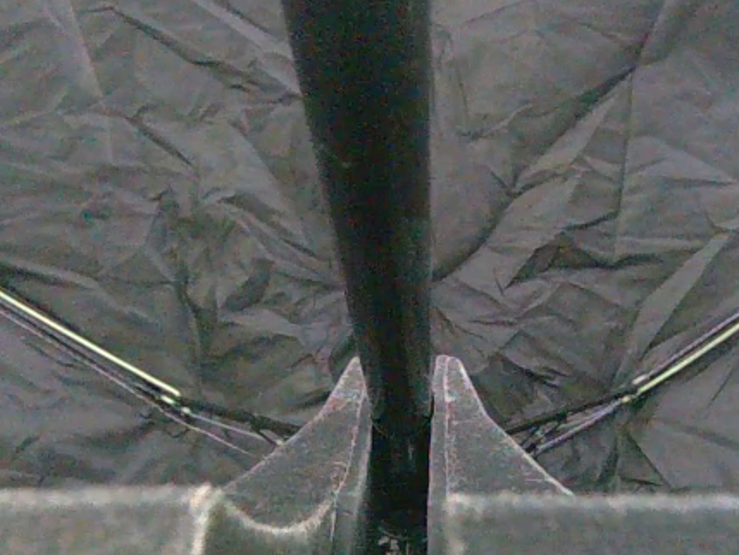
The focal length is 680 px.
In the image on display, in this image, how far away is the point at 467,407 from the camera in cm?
10.9

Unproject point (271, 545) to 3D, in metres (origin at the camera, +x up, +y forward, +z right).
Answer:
(-0.017, 0.043, -0.006)

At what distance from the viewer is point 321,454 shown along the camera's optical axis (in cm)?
9.2

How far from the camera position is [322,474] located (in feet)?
0.279

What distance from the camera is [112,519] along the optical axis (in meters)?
0.035

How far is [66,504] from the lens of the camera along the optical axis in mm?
36

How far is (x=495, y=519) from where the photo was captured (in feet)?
0.108

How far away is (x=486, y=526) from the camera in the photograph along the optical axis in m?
0.033

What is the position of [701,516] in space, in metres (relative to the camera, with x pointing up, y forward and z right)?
(-0.012, 0.032, 0.016)

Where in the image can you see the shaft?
(359, 126)

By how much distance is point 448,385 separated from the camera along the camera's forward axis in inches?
4.86
